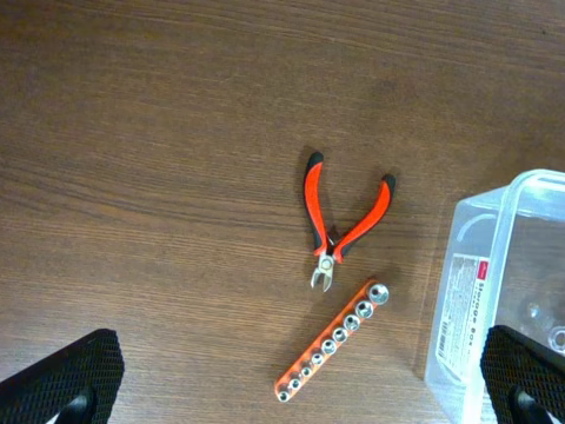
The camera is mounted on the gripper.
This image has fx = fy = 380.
* **gap fingertips the orange socket rail at (370, 298):** 22.2cm.
* **gap fingertips the pliers at (331, 252):** 21.7cm.
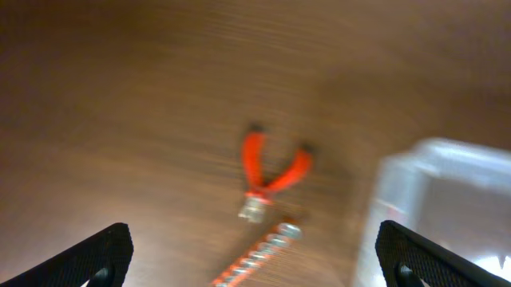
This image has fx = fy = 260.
* **gap fingertips the pliers at (261, 192):** 20.2cm.
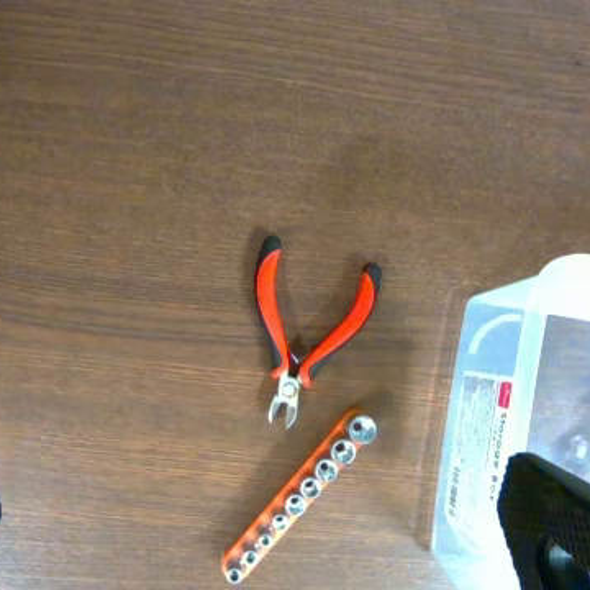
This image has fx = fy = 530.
* **gap fingertips the pliers at (295, 371):** 22.1cm.
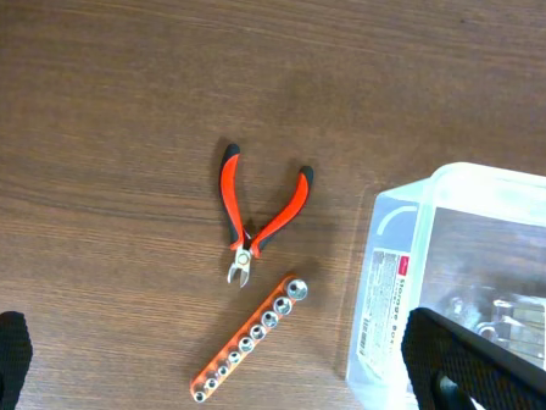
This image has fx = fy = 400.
* **gap fingertips the orange socket rail at (289, 292):** 22.5cm.
